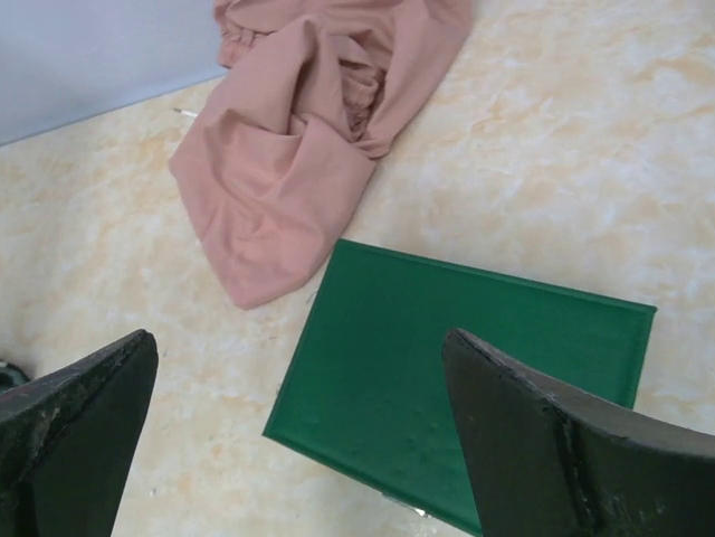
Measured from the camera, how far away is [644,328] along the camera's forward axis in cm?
31.6

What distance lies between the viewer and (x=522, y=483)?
99 millimetres

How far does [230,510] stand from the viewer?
1.453 feet

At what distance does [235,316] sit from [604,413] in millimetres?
465

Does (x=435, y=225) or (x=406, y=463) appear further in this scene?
(x=435, y=225)

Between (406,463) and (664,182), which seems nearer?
(406,463)

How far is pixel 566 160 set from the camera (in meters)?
0.463

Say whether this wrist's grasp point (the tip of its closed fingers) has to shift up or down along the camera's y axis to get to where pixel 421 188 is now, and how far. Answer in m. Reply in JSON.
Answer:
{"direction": "up", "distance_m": 0.103}

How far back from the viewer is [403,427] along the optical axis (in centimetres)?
33.3

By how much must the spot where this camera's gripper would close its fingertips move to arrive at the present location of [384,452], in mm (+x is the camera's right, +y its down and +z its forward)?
(36, 104, 184)

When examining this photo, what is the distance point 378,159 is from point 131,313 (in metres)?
0.346

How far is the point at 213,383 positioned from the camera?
0.497 m

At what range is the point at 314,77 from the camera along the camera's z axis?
18.91 inches

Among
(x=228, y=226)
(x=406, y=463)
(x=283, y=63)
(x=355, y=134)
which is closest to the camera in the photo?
(x=406, y=463)

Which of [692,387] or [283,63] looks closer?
[692,387]

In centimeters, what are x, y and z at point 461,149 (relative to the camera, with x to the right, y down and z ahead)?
(10.4, -12.1, 50.2)

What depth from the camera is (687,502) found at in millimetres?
58

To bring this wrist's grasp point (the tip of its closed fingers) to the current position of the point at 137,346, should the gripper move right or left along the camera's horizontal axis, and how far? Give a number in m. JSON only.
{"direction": "left", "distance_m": 0.041}

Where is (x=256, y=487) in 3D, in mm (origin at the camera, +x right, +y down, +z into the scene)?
(-95, 205, 443)

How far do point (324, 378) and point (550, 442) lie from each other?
288 mm

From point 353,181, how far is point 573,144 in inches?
8.16

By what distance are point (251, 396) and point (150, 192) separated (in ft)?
1.067

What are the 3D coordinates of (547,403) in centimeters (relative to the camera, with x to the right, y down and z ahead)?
(3.5, 2.5, 9.1)

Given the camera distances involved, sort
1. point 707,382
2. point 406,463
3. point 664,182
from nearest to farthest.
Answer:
point 406,463 → point 707,382 → point 664,182

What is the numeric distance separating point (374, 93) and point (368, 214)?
0.414ft

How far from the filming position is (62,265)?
25.07 inches

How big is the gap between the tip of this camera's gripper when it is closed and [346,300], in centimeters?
23.5
